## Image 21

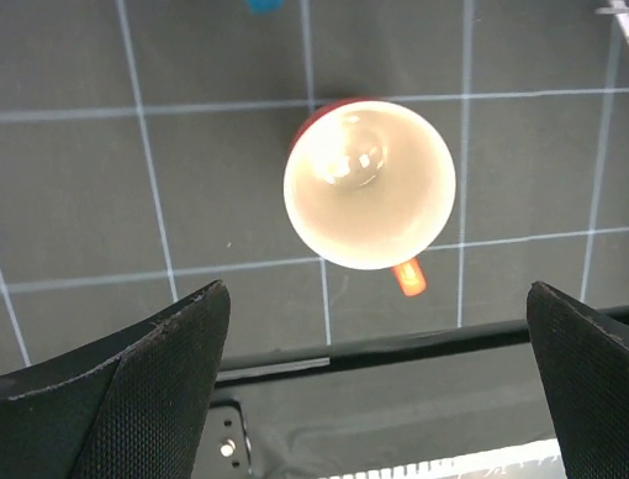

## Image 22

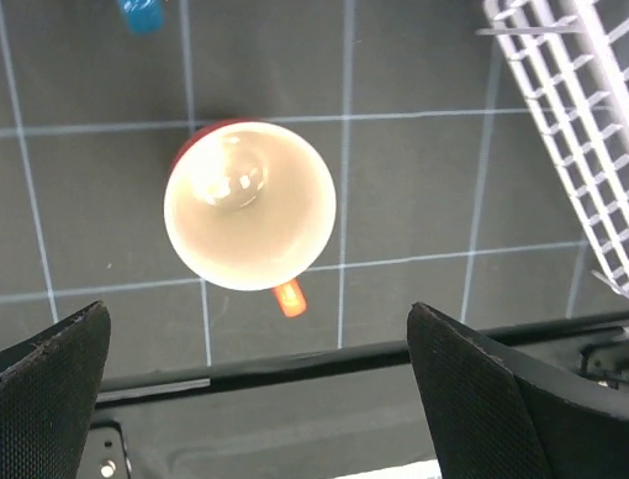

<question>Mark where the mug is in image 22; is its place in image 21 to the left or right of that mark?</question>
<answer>right</answer>
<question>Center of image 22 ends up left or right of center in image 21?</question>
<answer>right</answer>
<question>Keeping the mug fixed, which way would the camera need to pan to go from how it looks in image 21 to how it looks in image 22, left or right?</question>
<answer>right</answer>
